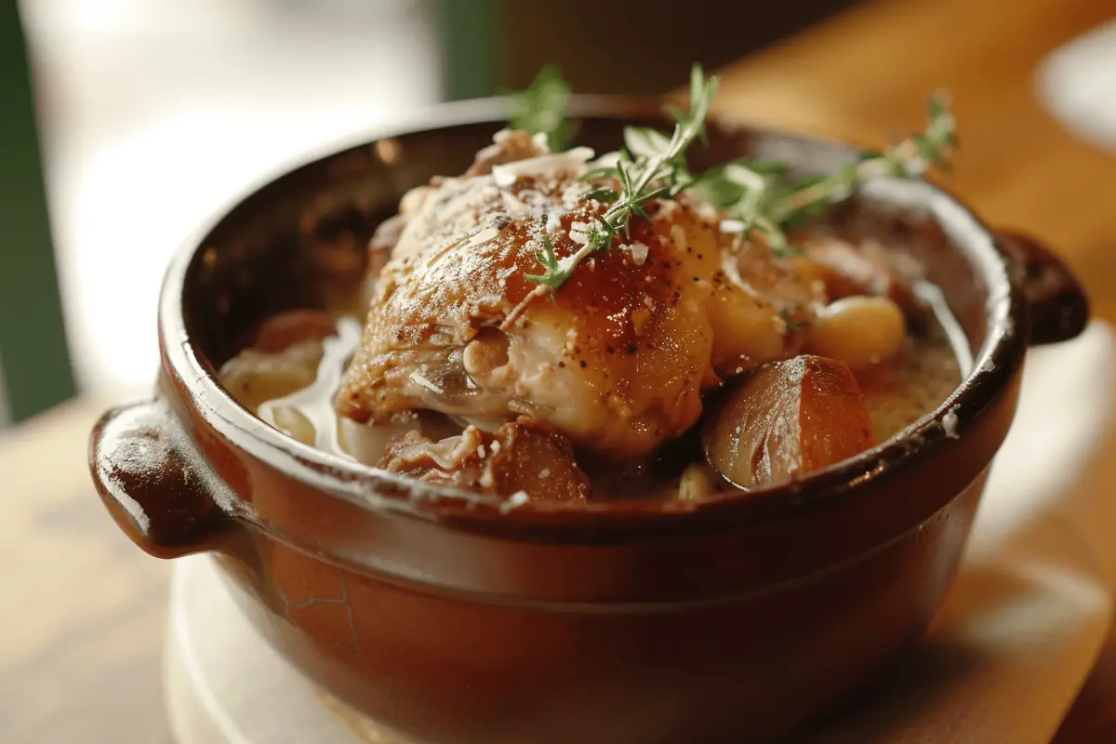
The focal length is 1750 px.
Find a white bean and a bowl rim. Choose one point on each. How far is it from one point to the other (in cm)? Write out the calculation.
White bean: pixel (858, 331), depth: about 37.0 cm
Bowl rim: pixel (641, 510), depth: about 28.2 cm
Gap in the image plane: about 5.9 cm
Depth gap = 37.0 - 28.2 = 8.8 cm
Straight-line distance = sqrt(gap in the image plane^2 + depth gap^2) = sqrt(5.9^2 + 8.8^2) = 10.6 cm
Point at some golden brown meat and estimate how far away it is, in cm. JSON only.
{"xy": [574, 334], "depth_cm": 31.3}
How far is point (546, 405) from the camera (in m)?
0.315
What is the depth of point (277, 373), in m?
0.379
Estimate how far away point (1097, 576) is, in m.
0.378
